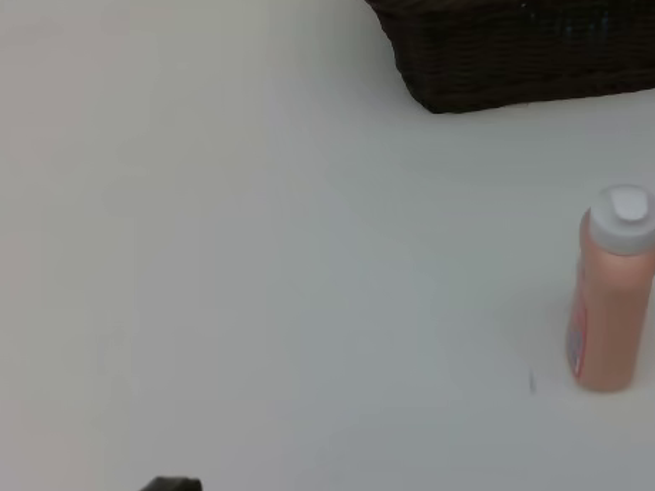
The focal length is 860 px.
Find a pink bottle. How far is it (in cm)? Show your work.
Pixel: (621, 228)
Endpoints: (577, 283), (649, 292)
Apparent span = sqrt((649 - 577)^2 + (292 - 283)^2) = 73 px
True span ≈ 3.1 cm
Distance = focal length * true span / apparent span = 860 * 3.1 / 73 = 36.5 cm
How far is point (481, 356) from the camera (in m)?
0.438
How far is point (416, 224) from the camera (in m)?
0.492
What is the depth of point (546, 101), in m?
0.547
